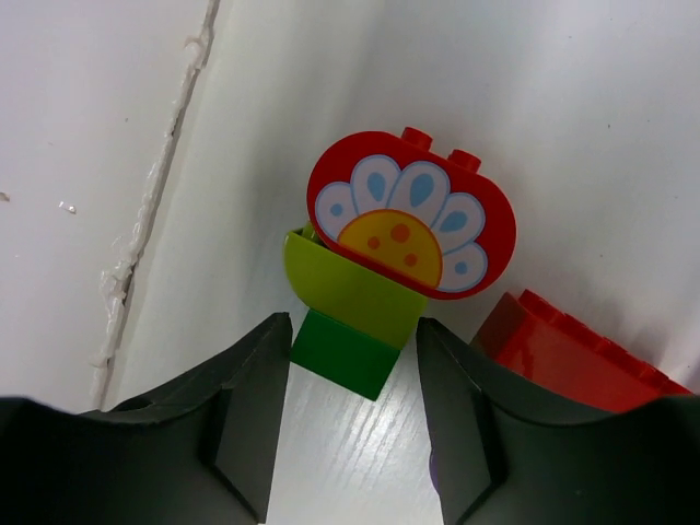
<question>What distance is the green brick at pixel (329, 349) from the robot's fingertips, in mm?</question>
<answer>Distance is 15 mm.</answer>
